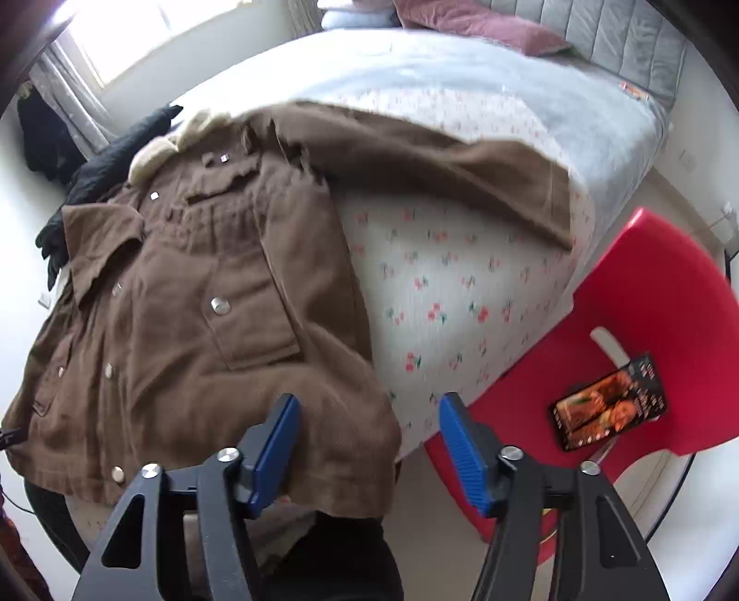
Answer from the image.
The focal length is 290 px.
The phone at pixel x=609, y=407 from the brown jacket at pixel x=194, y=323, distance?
about 478 millimetres
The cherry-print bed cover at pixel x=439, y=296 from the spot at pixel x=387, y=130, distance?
about 234 millimetres
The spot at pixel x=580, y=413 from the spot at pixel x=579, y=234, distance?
about 225 millimetres
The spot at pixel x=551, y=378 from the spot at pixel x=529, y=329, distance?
about 135 millimetres
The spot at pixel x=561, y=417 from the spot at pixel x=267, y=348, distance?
about 356 millimetres
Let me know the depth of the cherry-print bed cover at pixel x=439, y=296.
about 237 millimetres
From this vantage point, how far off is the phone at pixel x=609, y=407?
about 268 millimetres
